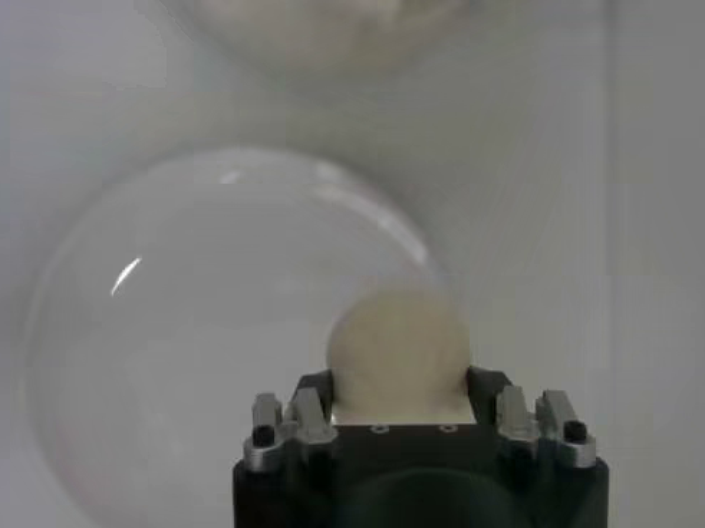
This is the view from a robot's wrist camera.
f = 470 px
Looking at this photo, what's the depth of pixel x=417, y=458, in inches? 5.8
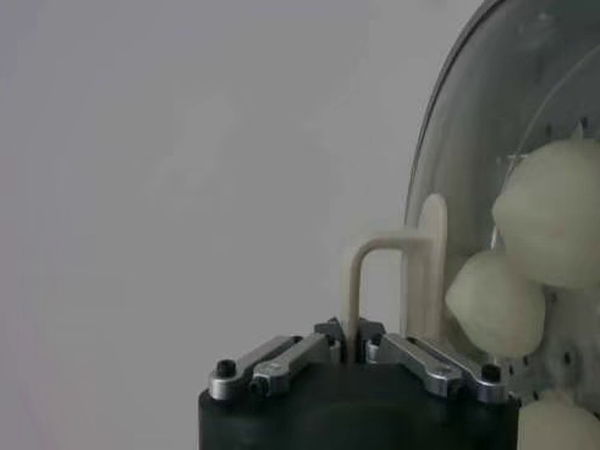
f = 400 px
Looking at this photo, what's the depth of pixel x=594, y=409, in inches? 8.6
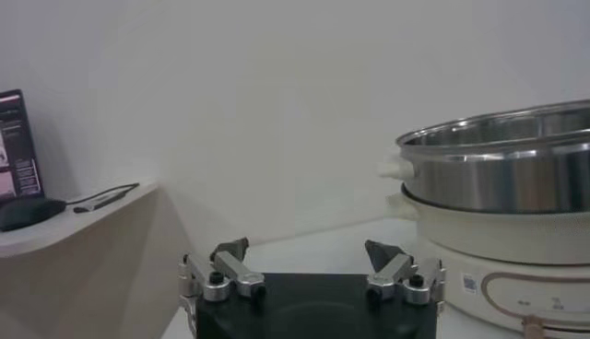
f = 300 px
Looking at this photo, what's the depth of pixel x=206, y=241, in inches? 29.6
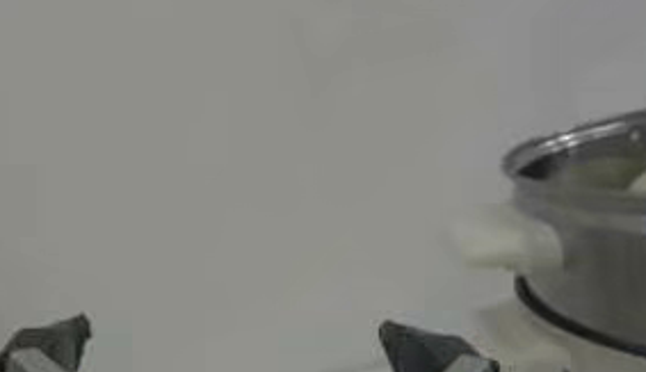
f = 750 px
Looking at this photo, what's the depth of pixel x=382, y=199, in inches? 27.4
